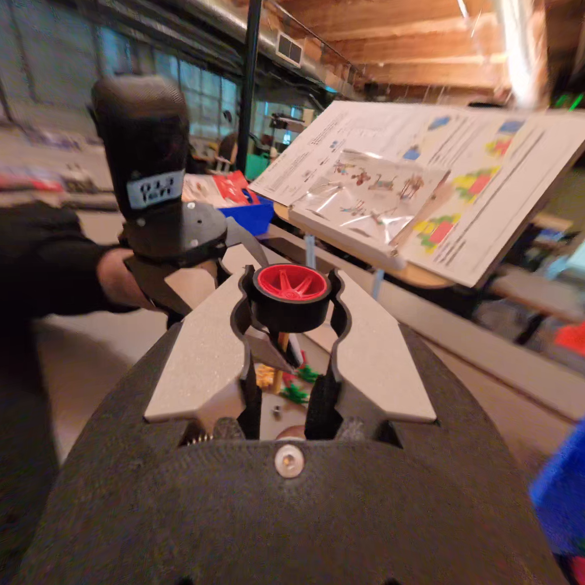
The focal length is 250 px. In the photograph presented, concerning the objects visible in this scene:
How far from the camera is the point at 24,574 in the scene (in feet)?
0.129

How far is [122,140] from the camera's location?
0.126m

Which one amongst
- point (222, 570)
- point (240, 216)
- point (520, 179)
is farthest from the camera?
point (240, 216)

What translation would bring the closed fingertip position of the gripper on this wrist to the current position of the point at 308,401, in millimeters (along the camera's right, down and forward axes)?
(19, 145, 142)

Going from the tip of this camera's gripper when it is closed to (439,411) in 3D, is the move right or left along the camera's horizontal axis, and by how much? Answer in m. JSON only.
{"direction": "right", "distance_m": 0.037}

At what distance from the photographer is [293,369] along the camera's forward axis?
0.156 m

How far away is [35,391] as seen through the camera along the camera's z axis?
24.0 cm

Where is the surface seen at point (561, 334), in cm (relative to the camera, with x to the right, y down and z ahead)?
(264.8, 41.5, 241.4)

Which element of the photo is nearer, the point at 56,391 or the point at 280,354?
the point at 280,354

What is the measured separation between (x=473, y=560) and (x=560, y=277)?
635.1cm

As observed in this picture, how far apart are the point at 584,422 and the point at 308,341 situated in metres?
0.300

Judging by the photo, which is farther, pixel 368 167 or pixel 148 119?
pixel 368 167

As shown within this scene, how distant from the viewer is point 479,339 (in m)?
0.513

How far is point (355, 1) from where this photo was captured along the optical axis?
396.9cm

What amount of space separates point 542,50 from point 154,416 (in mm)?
5347

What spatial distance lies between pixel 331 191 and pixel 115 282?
32.9cm

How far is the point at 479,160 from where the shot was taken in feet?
1.107

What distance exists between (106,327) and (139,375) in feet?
1.128

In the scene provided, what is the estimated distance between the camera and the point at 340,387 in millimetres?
71

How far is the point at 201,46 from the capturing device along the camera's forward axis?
15.334ft

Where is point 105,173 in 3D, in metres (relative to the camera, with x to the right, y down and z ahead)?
(-0.829, -0.530, 1.090)

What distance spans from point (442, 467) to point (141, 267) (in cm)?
18.1

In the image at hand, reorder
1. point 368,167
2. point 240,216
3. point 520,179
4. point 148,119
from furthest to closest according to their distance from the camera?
point 240,216 > point 368,167 > point 520,179 > point 148,119

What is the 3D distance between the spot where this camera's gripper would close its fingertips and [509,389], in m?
0.458

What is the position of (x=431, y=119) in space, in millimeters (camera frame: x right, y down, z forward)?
(230, -286, 406)

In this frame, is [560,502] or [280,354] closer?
[280,354]

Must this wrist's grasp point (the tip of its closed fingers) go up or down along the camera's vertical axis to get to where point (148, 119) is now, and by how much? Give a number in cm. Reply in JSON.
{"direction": "up", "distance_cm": 7.2}
